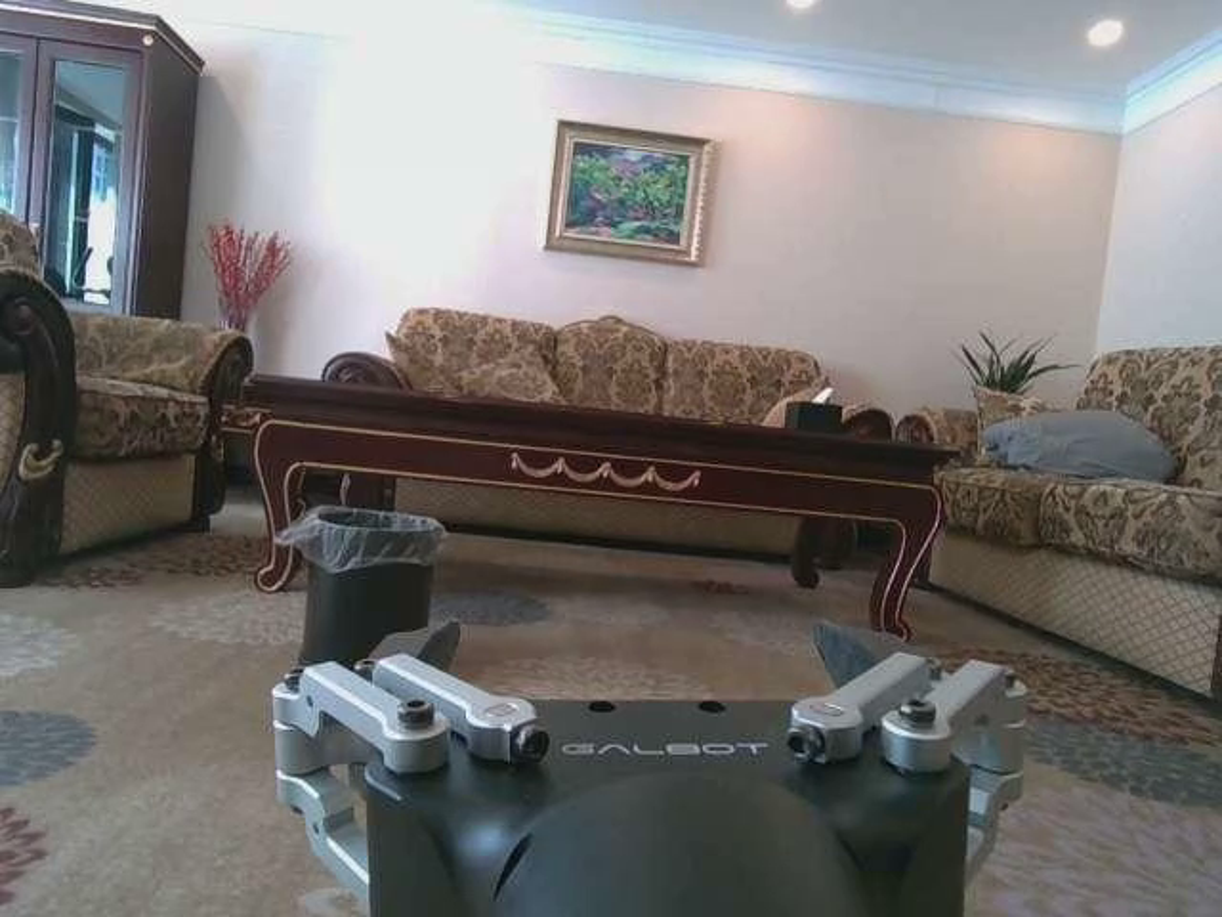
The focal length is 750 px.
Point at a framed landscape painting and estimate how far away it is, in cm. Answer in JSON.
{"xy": [631, 190], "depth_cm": 379.2}
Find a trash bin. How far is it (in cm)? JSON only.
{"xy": [371, 558], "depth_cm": 122.5}
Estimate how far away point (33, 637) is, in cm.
128.9
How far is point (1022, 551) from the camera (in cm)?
213.4
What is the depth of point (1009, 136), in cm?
387.8
